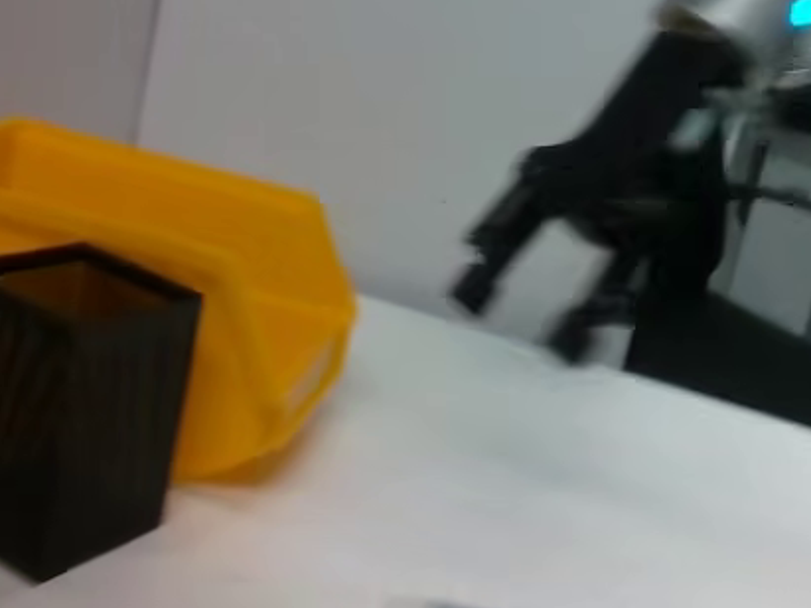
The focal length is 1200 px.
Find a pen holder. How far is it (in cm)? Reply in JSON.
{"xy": [66, 340], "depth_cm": 44.7}
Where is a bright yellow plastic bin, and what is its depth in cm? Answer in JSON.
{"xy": [277, 380], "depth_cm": 54.8}
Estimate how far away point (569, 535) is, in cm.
59.9
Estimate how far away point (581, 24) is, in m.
0.866
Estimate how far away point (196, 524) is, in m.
0.533
